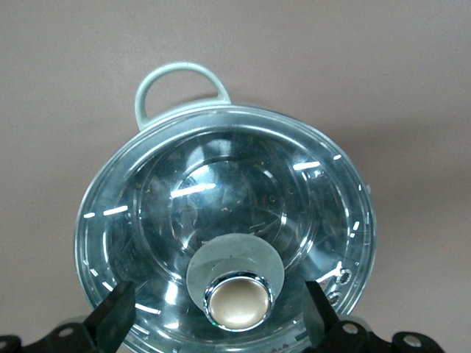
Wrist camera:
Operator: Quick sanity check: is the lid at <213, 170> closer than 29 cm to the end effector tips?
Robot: yes
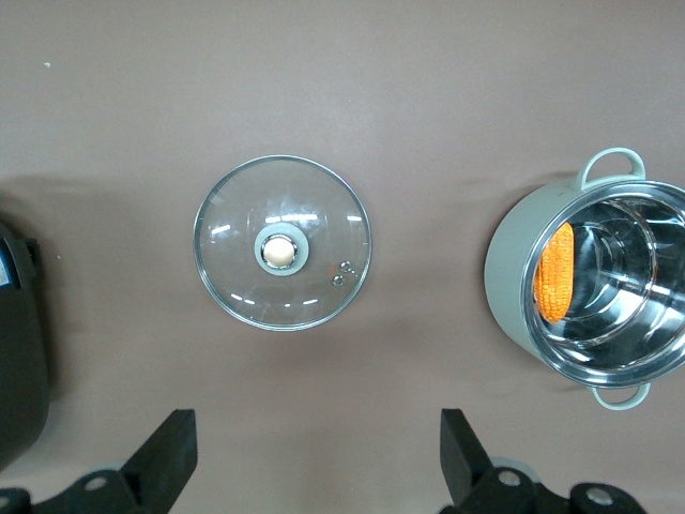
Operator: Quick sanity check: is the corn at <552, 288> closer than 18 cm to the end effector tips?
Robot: no
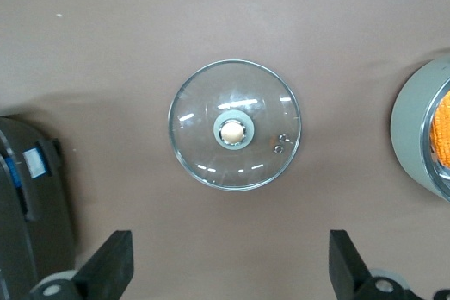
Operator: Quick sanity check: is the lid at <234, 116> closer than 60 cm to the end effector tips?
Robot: yes
